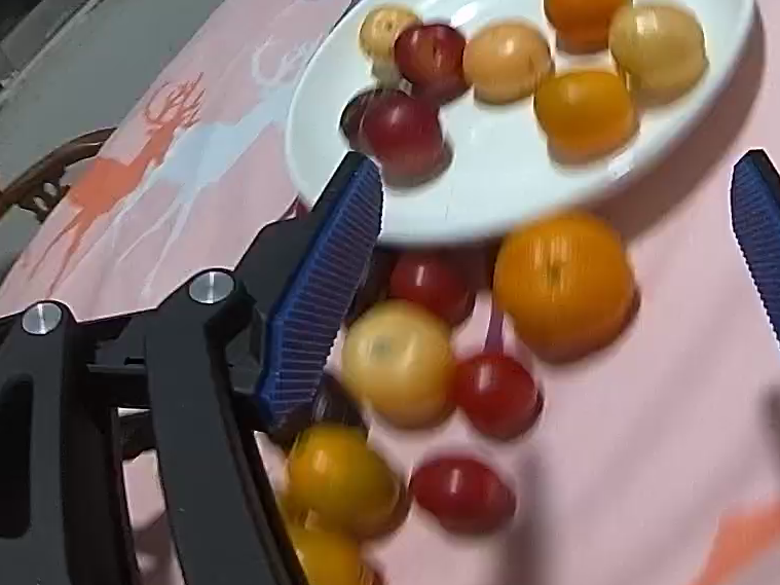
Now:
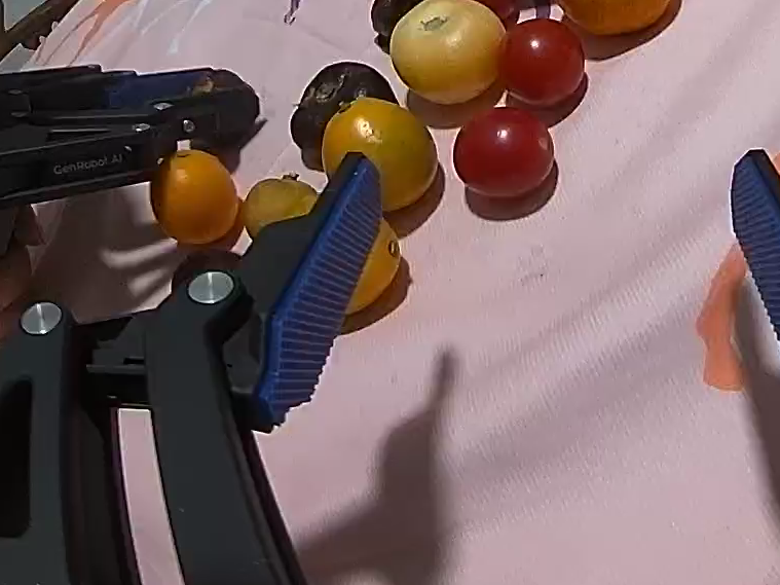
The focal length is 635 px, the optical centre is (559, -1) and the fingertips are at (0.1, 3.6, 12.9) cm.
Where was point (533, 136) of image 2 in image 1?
[489, 468]
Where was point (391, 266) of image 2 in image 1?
[364, 576]
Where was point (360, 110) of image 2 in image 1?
[317, 442]
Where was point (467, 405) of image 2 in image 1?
out of view
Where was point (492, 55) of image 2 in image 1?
[443, 380]
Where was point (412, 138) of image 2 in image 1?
[370, 470]
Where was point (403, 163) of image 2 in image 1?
[364, 492]
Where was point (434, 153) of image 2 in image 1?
[394, 478]
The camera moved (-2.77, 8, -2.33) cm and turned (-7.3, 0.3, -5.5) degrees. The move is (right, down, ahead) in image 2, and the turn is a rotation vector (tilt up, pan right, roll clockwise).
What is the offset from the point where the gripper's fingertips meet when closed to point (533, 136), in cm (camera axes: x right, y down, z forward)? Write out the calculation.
Match in image 1: (489, 468)
Lens distortion: too large to triangulate
Estimated depth ≈ 18.4 cm
Right of the camera = (x - centre x) * depth / focal length = (533 - 559) * 18.4 / 635 = -0.8 cm
Down from the camera = (y - centre y) * depth / focal length = (136 - (-1)) * 18.4 / 635 = 4.0 cm
From the fingertips = (right, down, depth) - fingertips = (-0.8, 4.0, 18.4) - (0.1, 3.6, 12.9) = (-0.9, 0.4, 5.5) cm
Between the fingers? no
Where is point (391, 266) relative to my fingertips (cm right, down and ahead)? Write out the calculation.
Match in image 1: (364, 576)
Lens distortion: too large to triangulate
Estimated depth ≈ 16.8 cm
Right of the camera ≈ -4.9 cm
Down from the camera ≈ 7.7 cm
From the fingertips = (right, down, depth) - fingertips = (-4.9, 7.7, 16.8) - (0.1, 3.6, 12.9) = (-5.0, 4.1, 3.9) cm
Between the fingers? no
